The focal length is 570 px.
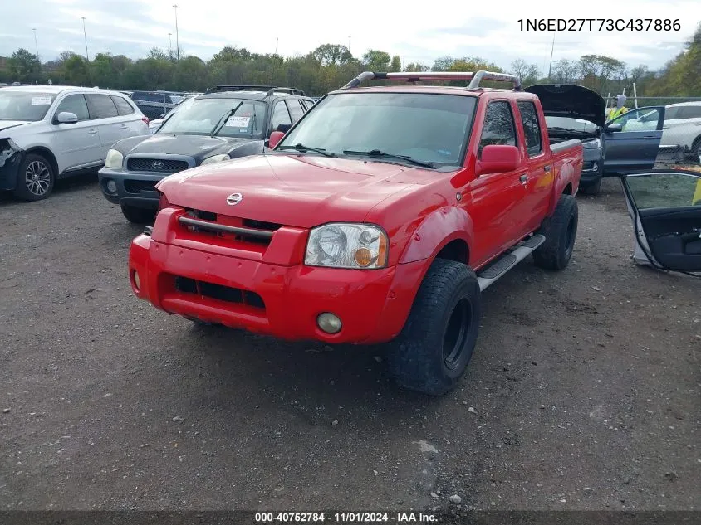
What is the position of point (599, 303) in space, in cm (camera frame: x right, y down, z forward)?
(229, 37, 529)

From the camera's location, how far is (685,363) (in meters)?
4.11

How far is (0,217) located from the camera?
7934 mm

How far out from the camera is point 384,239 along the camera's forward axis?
288 centimetres

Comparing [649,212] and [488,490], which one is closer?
[488,490]

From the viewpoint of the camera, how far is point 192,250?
3.10 m

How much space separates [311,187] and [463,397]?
1606mm

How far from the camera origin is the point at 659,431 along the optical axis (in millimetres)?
3253

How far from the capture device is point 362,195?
3.07 metres

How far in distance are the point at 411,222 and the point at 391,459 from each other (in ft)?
4.05

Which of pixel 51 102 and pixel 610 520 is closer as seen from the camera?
pixel 610 520

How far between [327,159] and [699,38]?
38.2 metres

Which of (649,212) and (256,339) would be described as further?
(649,212)

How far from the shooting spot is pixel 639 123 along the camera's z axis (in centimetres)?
1121

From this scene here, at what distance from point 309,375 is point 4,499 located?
69.7 inches

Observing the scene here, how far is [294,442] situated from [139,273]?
4.35ft

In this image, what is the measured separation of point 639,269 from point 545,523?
4548 mm

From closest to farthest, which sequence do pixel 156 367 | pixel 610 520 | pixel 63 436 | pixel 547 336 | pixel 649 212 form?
1. pixel 610 520
2. pixel 63 436
3. pixel 156 367
4. pixel 547 336
5. pixel 649 212

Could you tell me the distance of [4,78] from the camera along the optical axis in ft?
138

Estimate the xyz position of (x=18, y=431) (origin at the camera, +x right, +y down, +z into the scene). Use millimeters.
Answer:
(-1788, 913, 3091)

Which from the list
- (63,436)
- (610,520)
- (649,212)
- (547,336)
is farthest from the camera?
(649,212)

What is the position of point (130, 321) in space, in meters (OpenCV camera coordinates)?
(-1.75, 0.47, 4.57)

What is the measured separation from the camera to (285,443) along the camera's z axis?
10.0 ft
